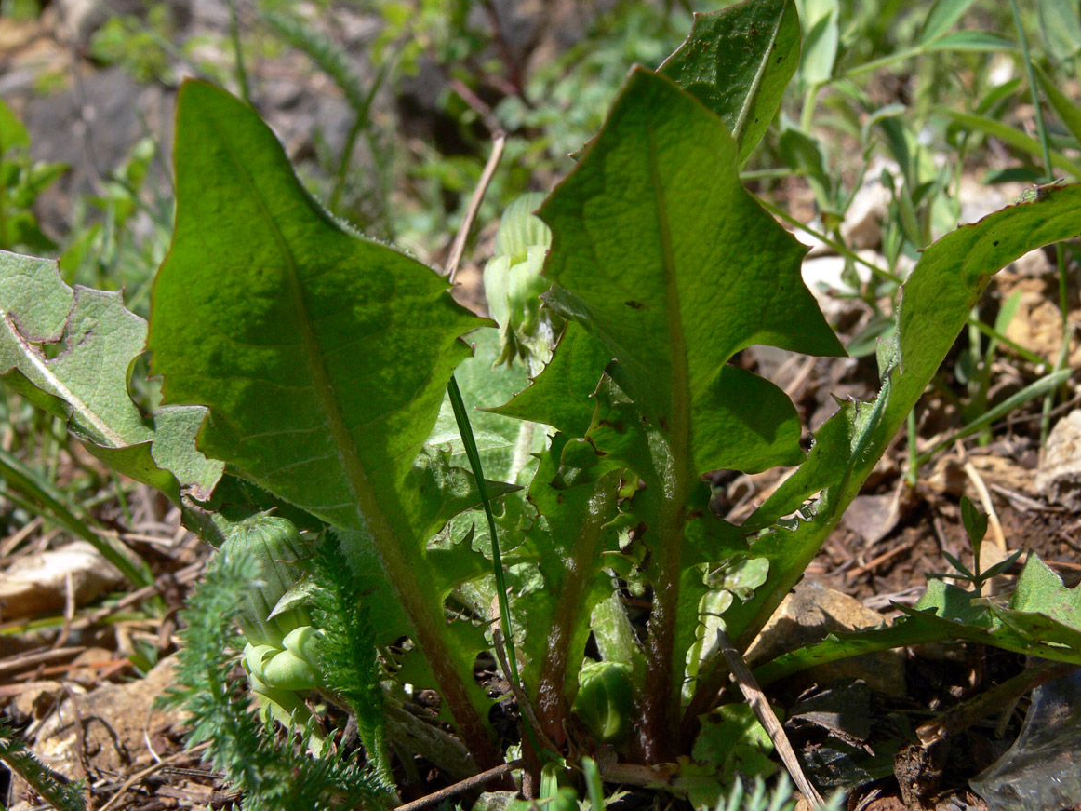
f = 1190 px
[request] For the large green leaf seen at (309, 360) and the small rock seen at (815, 628), whose distance to the camera is larger?
[reply] small rock
[request] For pixel (970, 467) and pixel (14, 344), whose distance to the camera is larger?
[reply] pixel (970, 467)
[request] For pixel (683, 475) and pixel (647, 176), whose distance to the camera is larger?
[reply] pixel (683, 475)
[request] What's the z-distance of the green flower bud seen at (518, 279) from the camera? [m] Just the number.
[reply] 0.175
[request] Distance from the small rock seen at (815, 628) to the large green leaf seen at (309, 360)? [m] Just the number.
[reply] 0.090
